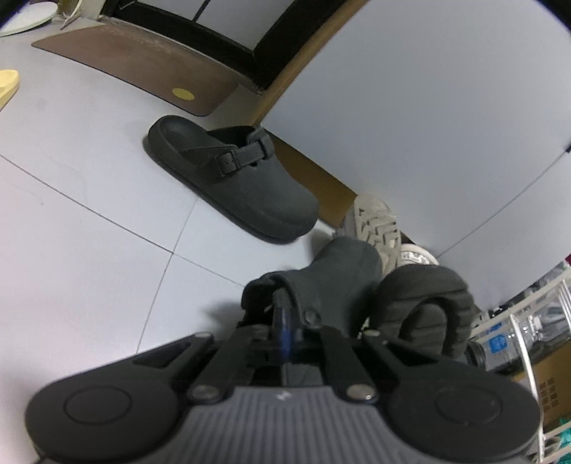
Any idea how wide the matching clog is? A rough figure will do. -> 126 mm
From the camera, how far is the chunky black shoe? A rough figure will do. -> 198 mm
Check which of the beige sneaker and the matching clog is farther from the camera. -> the beige sneaker
